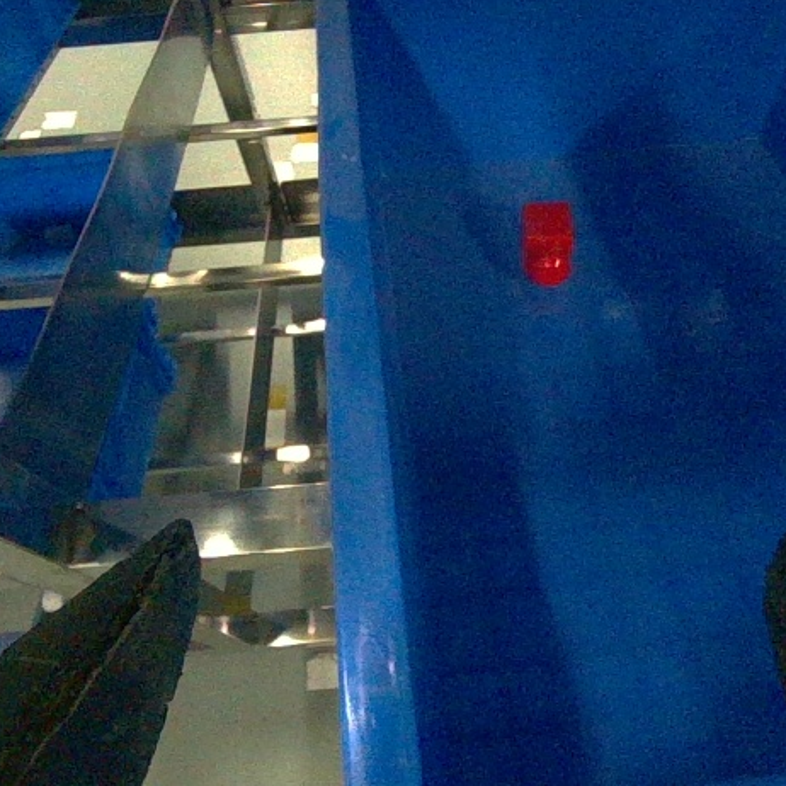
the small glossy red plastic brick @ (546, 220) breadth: 3.3 cm
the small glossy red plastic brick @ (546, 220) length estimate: 5.8 cm
